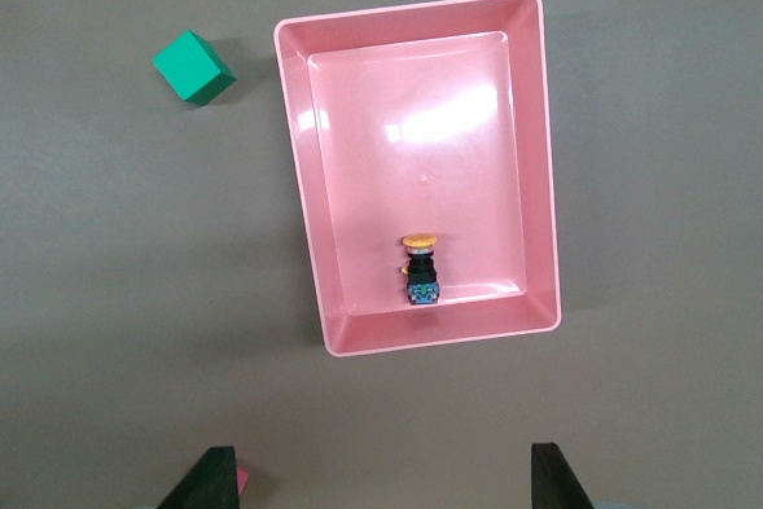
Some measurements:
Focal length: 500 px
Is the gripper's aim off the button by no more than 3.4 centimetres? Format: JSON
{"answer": true}
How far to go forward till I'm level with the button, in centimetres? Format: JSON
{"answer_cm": 40.4}
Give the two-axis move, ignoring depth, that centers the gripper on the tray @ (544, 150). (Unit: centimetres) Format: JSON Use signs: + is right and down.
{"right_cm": 13.7, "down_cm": -13.6}
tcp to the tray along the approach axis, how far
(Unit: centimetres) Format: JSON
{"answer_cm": 33.6}
